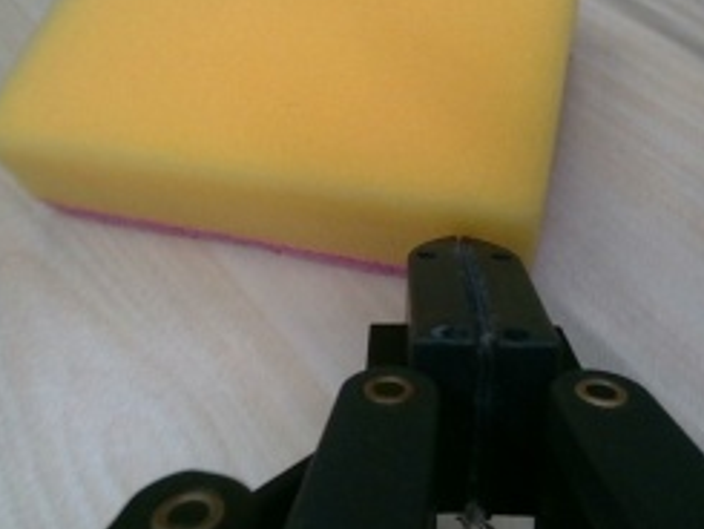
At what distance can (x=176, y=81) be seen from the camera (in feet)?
0.404

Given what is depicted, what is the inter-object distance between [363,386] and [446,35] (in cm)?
6.7

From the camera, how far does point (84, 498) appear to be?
0.122 metres

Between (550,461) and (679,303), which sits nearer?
(550,461)

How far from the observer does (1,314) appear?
14.2cm

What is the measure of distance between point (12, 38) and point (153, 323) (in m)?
0.104

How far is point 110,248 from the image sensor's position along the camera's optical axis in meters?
0.144

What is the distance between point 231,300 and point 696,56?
4.67 inches

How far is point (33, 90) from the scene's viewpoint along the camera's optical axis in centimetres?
12.9

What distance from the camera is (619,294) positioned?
0.389 feet

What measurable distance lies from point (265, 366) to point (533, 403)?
6.5cm

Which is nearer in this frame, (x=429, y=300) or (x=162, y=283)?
(x=429, y=300)

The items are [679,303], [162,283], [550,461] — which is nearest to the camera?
[550,461]

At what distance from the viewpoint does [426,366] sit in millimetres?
75

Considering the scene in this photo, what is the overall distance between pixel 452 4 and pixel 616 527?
9.9 centimetres

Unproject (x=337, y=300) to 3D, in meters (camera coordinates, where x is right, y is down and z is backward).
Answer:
(-0.003, 0.007, -0.129)

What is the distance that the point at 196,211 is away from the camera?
12.9 centimetres

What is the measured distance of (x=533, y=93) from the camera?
10.3 cm

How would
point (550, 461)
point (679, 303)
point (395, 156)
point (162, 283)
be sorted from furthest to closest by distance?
point (162, 283)
point (679, 303)
point (395, 156)
point (550, 461)

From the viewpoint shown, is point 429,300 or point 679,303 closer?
point 429,300

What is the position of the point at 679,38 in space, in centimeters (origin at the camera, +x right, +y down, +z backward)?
(7.7, -5.3, -14.0)

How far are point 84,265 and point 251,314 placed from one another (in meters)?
0.042

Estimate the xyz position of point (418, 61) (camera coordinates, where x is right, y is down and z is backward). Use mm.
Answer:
(11, -32, -98)
